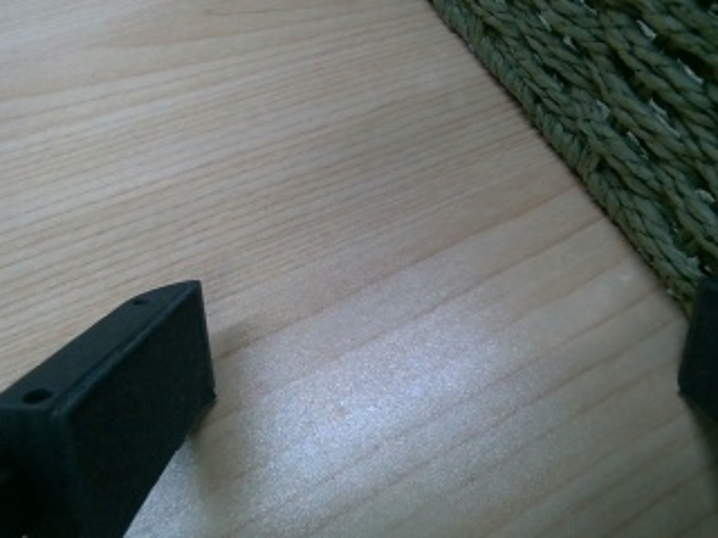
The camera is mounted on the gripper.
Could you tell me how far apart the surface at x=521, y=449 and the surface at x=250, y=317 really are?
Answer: 8.1 centimetres
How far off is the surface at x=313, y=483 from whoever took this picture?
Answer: 12.1 centimetres
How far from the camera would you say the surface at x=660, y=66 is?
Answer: 11.6 centimetres
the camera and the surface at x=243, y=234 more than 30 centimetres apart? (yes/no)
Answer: no
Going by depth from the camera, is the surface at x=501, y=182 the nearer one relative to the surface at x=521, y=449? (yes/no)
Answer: no
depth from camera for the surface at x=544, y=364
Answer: 13.1 centimetres
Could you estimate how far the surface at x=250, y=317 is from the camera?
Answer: 13.9 centimetres
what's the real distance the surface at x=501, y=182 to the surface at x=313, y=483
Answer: 10.5 centimetres
